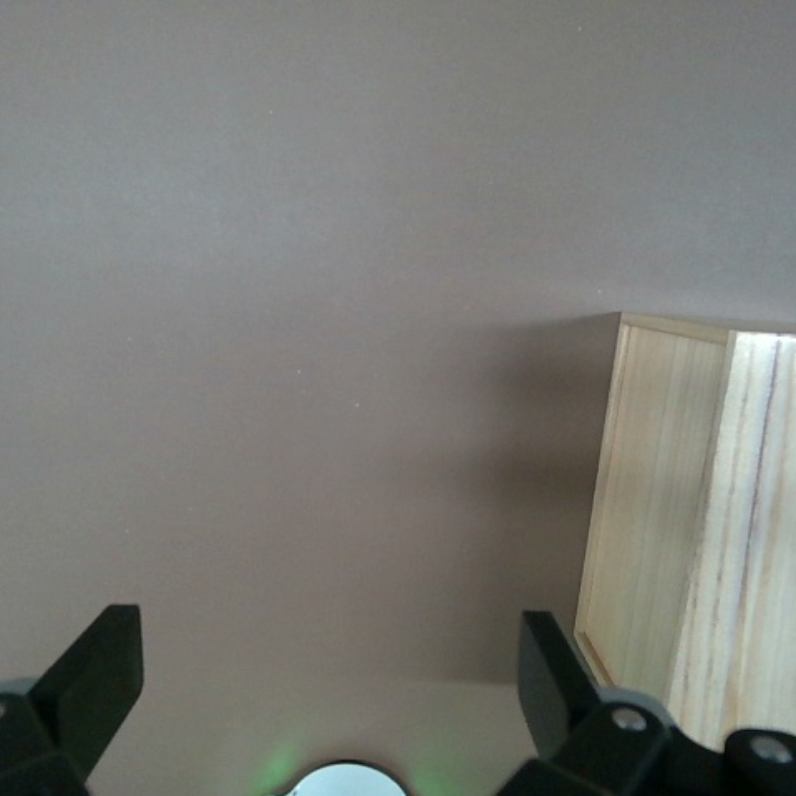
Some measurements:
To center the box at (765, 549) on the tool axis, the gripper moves 281 millimeters right and 61 millimeters down.
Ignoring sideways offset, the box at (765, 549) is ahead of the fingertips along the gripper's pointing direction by 271 millimeters.
